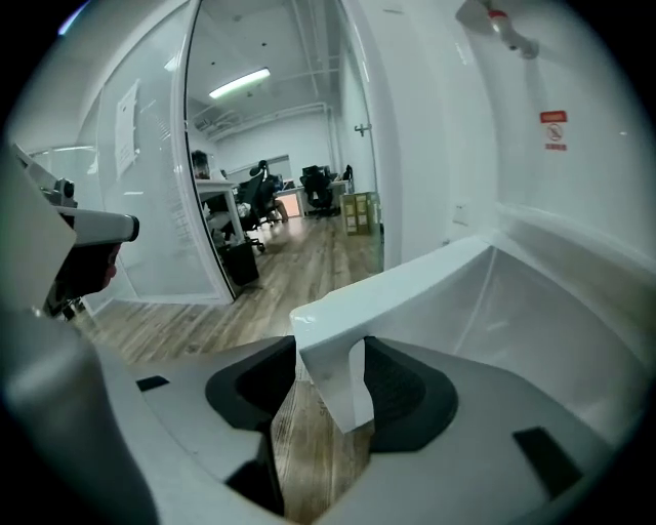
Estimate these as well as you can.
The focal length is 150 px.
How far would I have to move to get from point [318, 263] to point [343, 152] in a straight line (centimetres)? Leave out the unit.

350.0

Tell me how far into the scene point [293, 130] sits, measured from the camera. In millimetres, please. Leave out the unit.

3148

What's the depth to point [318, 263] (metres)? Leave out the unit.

1.183

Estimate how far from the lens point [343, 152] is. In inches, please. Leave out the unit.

131.6

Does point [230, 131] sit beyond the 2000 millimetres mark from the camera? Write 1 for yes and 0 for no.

1

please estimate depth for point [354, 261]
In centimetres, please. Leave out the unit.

109.8

